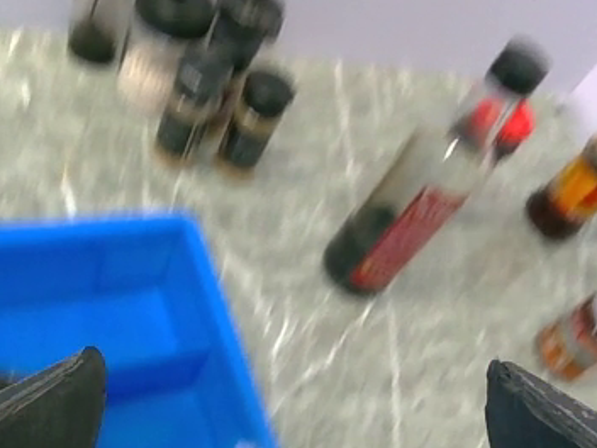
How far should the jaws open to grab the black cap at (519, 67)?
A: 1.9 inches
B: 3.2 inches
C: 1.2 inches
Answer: C
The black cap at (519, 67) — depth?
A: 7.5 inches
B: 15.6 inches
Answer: B
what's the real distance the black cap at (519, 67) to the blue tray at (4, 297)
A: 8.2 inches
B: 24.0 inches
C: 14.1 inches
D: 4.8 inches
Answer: C
